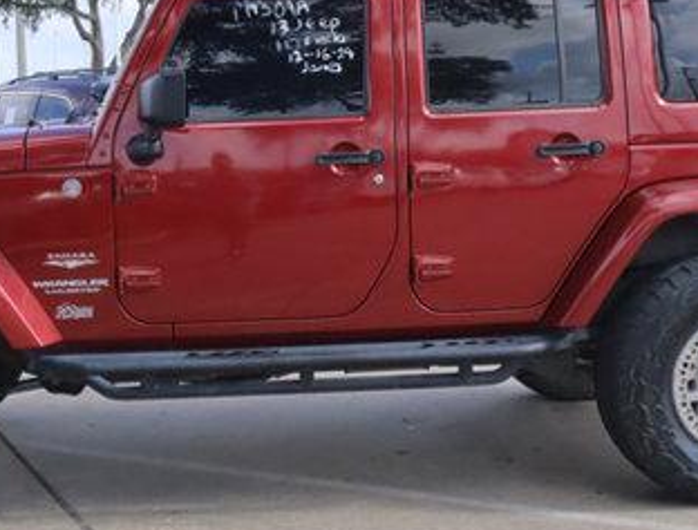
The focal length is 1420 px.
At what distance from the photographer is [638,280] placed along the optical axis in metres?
5.41

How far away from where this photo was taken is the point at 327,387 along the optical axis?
5.19m

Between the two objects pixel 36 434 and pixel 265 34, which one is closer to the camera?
pixel 265 34

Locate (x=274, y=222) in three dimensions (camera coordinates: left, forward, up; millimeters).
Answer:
(267, 5058, 151)

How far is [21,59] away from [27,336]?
149ft

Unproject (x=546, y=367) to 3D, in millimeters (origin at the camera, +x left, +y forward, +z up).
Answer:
(-763, 5560, -396)

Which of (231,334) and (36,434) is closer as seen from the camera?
(231,334)

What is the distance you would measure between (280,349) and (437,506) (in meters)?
0.91

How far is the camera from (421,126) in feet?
16.8

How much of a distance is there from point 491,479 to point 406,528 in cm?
73

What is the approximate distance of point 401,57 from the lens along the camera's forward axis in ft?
16.9

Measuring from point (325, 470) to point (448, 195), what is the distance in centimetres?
147

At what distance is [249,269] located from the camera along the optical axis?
5092mm

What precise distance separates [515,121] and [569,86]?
257 millimetres

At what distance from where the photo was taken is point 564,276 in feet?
17.3

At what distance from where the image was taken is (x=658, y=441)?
5221 mm

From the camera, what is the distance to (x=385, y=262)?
5.16 meters

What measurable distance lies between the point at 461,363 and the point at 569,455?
118 cm

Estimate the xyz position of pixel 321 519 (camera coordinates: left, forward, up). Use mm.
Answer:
(105, 5310, -942)

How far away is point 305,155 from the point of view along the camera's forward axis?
5.05 meters
